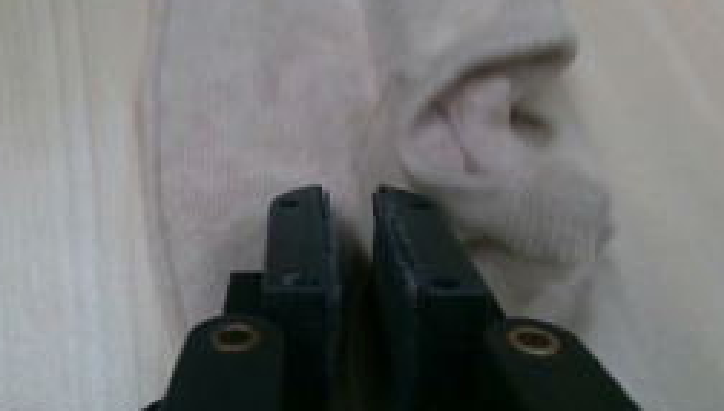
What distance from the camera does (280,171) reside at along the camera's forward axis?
0.102m

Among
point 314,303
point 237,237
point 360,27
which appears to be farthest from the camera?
point 360,27

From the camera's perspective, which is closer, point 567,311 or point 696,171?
point 567,311

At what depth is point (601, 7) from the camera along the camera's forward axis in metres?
0.149

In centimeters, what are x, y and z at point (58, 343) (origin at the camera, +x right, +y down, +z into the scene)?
(-5.6, 2.5, 10.9)

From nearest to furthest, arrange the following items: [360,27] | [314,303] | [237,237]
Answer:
[314,303]
[237,237]
[360,27]

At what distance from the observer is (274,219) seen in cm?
8.7

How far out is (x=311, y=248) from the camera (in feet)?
0.263

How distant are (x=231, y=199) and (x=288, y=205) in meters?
0.012

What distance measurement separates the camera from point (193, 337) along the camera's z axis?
6.6 cm

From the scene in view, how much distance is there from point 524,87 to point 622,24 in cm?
5.5

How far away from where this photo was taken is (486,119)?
101mm

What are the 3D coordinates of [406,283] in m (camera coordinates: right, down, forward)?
(0.005, 0.009, 0.074)

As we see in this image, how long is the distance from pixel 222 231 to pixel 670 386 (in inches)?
3.27

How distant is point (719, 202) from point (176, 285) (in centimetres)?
10.6

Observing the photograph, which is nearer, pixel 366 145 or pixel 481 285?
pixel 481 285

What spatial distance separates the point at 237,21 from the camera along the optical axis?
122mm

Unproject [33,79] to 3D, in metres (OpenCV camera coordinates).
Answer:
(-0.073, -0.028, 0.129)

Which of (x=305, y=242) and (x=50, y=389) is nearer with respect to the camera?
(x=305, y=242)

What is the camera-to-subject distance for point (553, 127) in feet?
0.438

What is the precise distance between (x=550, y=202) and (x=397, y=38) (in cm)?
4.0

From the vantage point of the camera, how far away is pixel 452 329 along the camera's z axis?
72 mm

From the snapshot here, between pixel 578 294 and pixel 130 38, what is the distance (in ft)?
0.345
